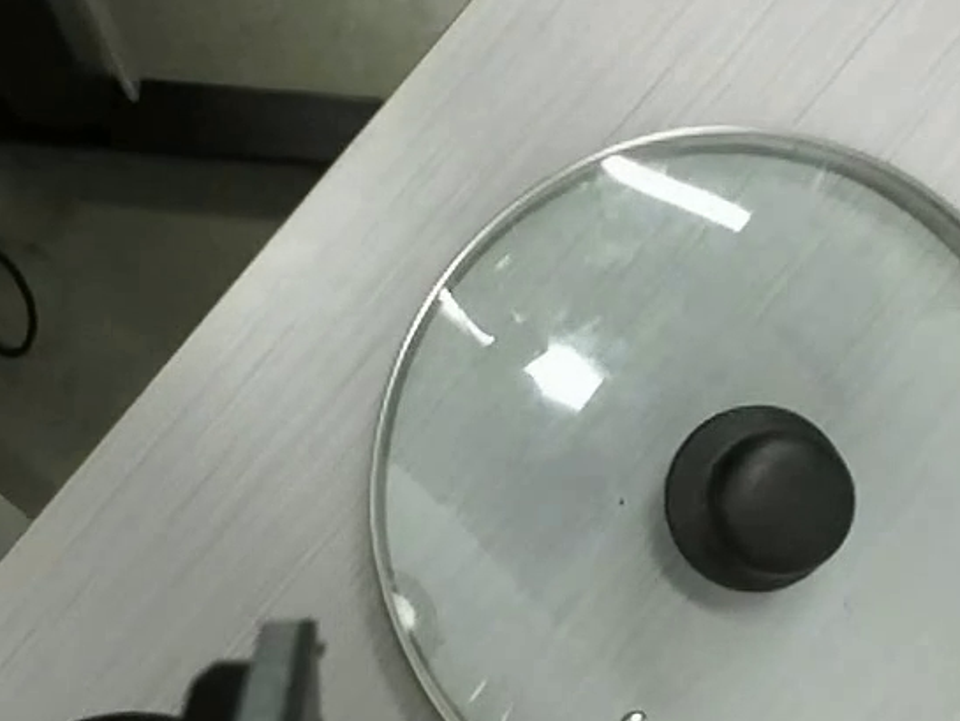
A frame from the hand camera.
> If a lid made to fit the dark knob were put over the lid, would it be too small?
yes
> Is it a mistake to try to cover the lid with a cloth cut exactly to the outline of the dark knob?
yes
